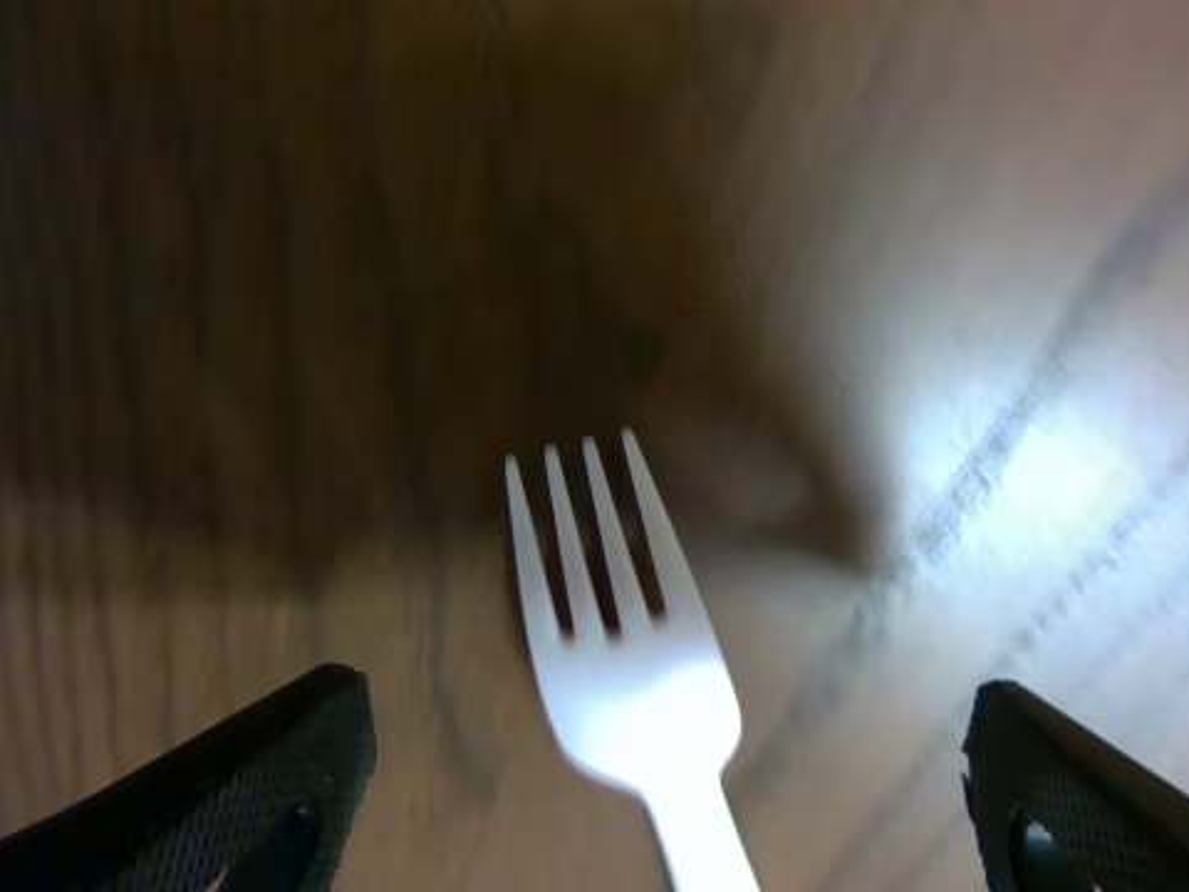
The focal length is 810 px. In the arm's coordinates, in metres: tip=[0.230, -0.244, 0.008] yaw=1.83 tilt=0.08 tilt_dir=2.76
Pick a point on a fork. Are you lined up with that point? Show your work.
Fork: pixel (635, 685)
Spot straight below the gripper: (657, 636)
Offset right in the picture ≈ -0.003 m
Offset up in the picture ≈ -0.008 m
Picture right, in the arm's axes = (cos(yaw), sin(yaw)) = (cos(1.83), sin(1.83)) = (-0.256, 0.967)
Picture up, in the arm's axes = (-sin(yaw), cos(yaw)) = (-0.967, -0.256)
Move = offset right × picture right + offset up × picture up = -0.003 × (-0.256, 0.967) + (-0.008) × (-0.967, -0.256) = (0.009, -0.001) m
Target = tip + move = (0.230, -0.244) + (0.009, -0.001) = (0.239, -0.245) m
Distance to move = √(0.009² + (-0.001)²) = 0.009 m
Lined up (within 0.02 m)? 0.009 < 0.02, so yes
